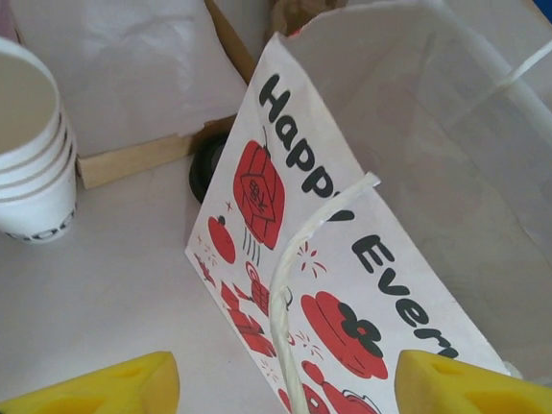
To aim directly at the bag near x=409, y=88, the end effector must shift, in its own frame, up.
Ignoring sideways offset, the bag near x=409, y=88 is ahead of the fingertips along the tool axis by 17.7 cm.
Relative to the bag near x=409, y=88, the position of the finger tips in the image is lower.
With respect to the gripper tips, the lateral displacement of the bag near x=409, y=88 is 7.6 cm to the right.
